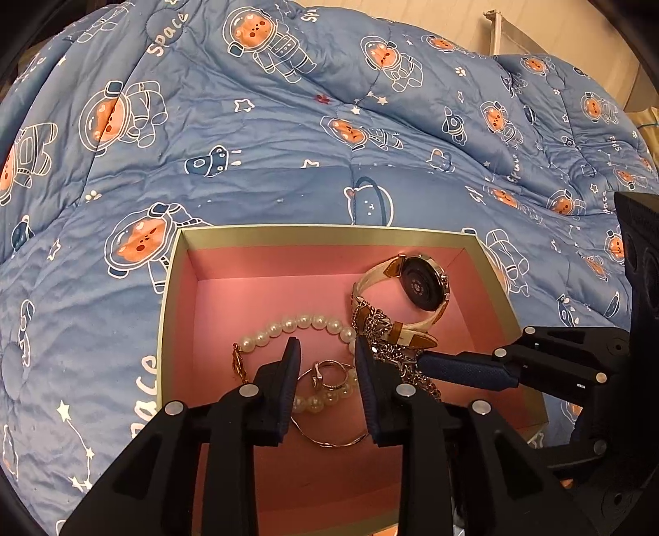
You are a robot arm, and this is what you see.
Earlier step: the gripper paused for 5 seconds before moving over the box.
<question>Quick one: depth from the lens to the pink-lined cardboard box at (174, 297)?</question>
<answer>3.9 inches</answer>
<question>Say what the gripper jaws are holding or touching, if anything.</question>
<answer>Nothing clearly gripped; the jaws are open over jewellery</answer>
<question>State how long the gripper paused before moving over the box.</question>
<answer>5 seconds</answer>
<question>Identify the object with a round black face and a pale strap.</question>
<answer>It is a wristwatch.</answer>
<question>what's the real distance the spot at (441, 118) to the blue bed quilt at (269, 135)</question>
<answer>10.1 inches</answer>
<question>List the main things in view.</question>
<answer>Box, pearl bracelet, watch, rings, metal chain, patterned quilt, black gripper</answer>
